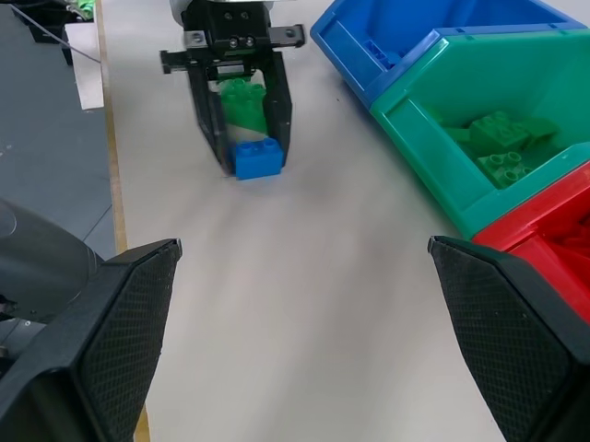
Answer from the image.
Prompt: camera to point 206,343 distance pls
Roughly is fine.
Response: Roughly 0.18 m

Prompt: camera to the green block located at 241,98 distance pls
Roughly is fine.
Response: Roughly 0.27 m

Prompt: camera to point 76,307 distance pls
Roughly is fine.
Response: Roughly 0.06 m

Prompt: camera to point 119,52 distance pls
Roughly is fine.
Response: Roughly 0.33 m

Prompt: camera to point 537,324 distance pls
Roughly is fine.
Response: Roughly 0.06 m

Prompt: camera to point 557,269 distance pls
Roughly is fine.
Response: Roughly 0.18 m

